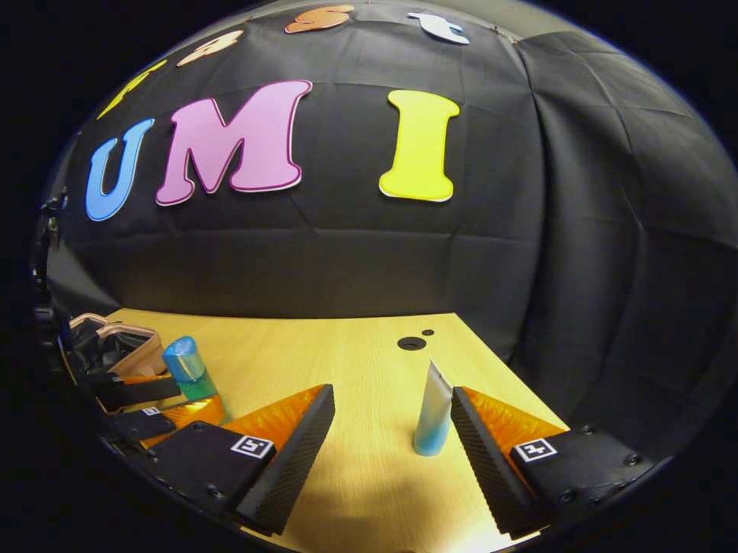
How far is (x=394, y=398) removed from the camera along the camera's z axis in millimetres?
297

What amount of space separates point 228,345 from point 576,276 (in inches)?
32.23

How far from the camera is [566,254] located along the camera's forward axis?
0.468 meters

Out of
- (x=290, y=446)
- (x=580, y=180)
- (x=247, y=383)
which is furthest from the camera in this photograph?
(x=580, y=180)

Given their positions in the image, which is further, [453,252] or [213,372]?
[453,252]

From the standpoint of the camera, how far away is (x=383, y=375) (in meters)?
0.353

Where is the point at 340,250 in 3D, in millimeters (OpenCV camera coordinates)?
(-60, -60, 504)

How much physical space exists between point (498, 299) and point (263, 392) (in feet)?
1.962

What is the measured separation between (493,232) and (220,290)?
0.677 m

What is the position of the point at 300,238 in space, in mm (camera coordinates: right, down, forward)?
(-142, -88, 484)

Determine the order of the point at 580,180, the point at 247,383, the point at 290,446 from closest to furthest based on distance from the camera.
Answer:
the point at 290,446 < the point at 247,383 < the point at 580,180

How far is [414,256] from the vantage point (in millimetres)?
525

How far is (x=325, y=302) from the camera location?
0.555 metres

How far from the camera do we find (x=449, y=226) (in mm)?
505

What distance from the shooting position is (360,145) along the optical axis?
42.4cm

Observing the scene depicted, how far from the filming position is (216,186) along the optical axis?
40.9 cm

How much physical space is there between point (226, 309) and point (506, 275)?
28.77 inches

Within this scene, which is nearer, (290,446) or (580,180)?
(290,446)

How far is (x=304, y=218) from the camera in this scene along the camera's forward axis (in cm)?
46.8

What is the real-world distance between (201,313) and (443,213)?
0.673 meters

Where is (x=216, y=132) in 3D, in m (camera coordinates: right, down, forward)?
(-0.342, -0.352, 0.362)

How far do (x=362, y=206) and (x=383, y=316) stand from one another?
11.48 inches

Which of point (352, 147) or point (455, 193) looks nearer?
point (352, 147)
